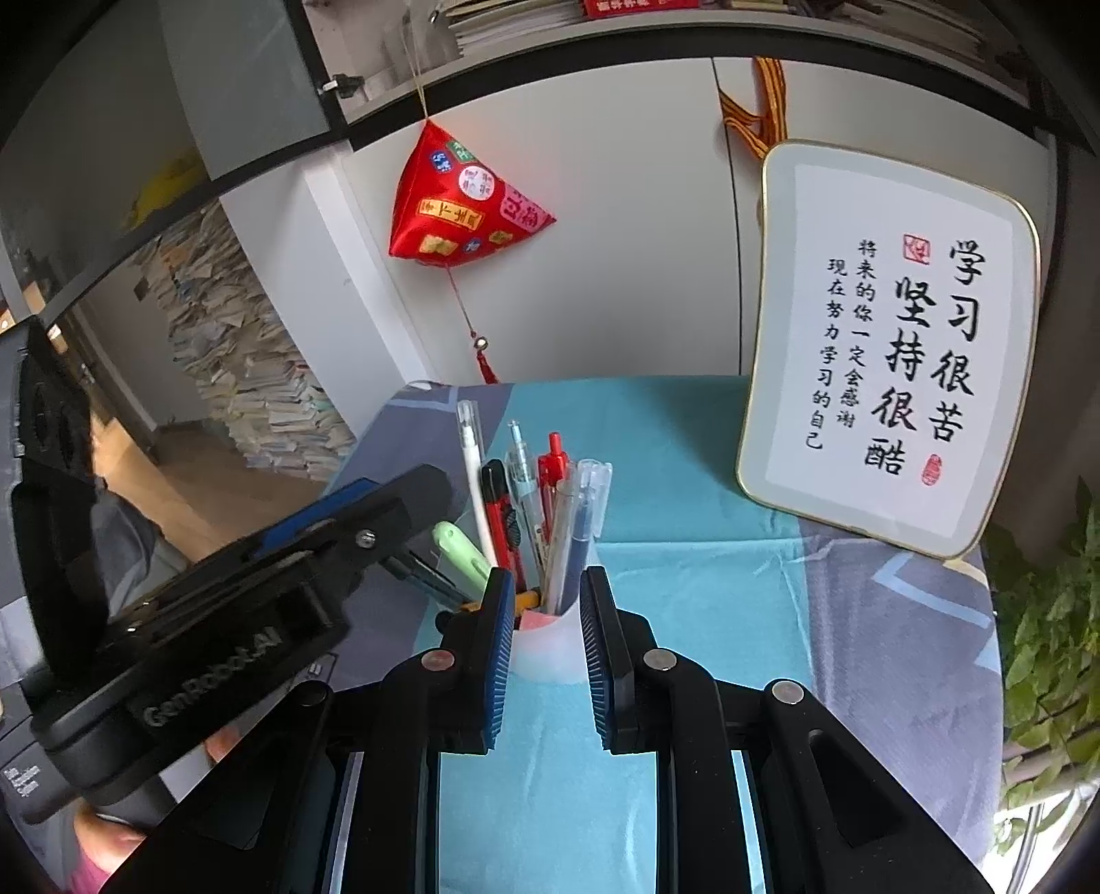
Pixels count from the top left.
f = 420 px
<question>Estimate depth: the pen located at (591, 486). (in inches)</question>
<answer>6.0in</answer>
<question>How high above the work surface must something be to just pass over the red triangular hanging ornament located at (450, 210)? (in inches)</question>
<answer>10.0in</answer>
